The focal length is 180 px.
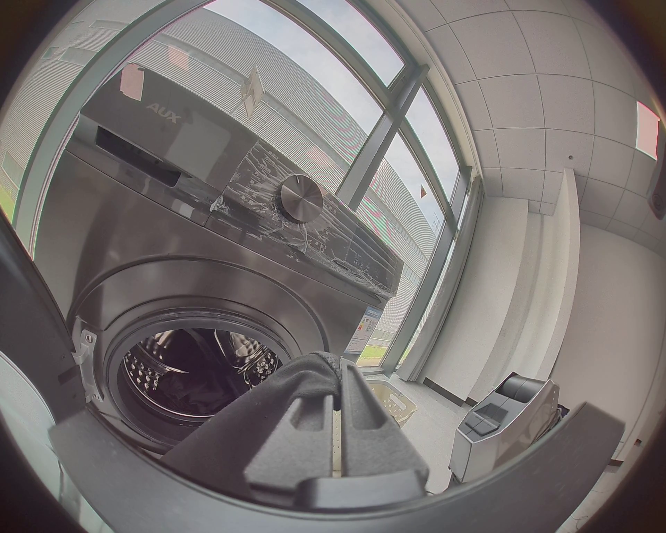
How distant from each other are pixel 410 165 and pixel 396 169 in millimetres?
218

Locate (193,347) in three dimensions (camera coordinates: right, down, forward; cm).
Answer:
(-40.5, 23.8, 41.7)

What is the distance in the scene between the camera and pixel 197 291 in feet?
0.59

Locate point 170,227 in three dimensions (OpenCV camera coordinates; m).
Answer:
(-0.163, -0.039, 0.141)

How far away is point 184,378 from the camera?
1.025ft

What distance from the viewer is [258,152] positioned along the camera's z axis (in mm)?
177

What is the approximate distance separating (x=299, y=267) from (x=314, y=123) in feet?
3.48

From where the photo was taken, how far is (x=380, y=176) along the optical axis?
1199mm

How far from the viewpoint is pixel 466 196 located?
6.571 ft

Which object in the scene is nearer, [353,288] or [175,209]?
[175,209]

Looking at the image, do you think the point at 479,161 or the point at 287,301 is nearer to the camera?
the point at 287,301

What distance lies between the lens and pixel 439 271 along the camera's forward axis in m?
1.90

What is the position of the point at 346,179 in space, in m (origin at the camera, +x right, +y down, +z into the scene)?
(0.083, -0.512, 1.008)

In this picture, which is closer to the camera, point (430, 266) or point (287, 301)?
point (287, 301)

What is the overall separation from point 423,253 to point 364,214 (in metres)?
1.03

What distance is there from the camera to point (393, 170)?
49.90 inches

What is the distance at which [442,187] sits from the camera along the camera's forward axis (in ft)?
5.38

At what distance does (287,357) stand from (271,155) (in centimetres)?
29.1

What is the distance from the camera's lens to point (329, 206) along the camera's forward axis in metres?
0.25

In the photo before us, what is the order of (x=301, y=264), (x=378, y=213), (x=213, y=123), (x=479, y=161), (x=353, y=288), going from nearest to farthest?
(x=213, y=123) < (x=301, y=264) < (x=353, y=288) < (x=378, y=213) < (x=479, y=161)

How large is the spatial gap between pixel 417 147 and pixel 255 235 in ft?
5.52

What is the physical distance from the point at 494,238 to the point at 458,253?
61.8 centimetres

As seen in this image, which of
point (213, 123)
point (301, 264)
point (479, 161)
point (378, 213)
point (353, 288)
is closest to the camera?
point (213, 123)
